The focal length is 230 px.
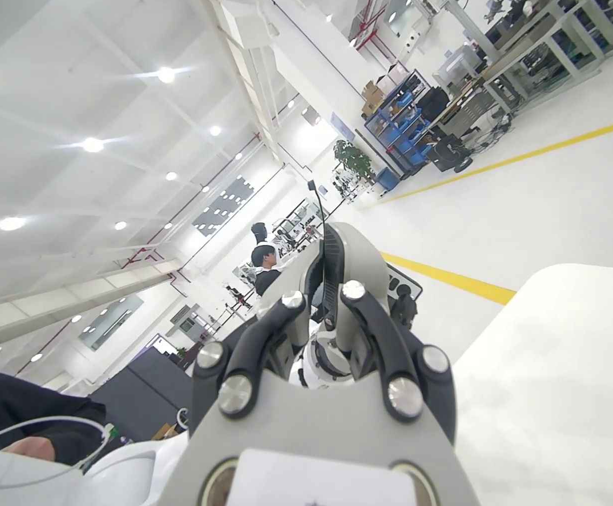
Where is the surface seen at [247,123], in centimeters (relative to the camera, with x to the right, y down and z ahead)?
(-170.9, -382.6, 641.2)

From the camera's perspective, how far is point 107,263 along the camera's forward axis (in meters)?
6.339

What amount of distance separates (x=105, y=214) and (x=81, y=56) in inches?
122.51

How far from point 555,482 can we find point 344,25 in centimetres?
776.0

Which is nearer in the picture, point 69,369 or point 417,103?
point 417,103

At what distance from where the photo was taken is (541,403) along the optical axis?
0.292 meters

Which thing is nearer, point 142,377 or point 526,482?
point 526,482

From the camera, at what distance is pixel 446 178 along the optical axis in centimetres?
308.5

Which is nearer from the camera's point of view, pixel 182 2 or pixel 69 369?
pixel 182 2

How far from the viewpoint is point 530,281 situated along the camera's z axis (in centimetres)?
41.5

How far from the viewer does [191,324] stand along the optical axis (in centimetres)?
697.9

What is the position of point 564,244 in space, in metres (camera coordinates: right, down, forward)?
(1.374, -0.046, 1.086)

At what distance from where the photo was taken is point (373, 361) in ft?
0.238

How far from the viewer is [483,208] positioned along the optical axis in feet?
6.141

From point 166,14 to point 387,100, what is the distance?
13.025 feet

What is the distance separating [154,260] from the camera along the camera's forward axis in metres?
7.449

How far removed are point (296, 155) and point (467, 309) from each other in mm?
6886
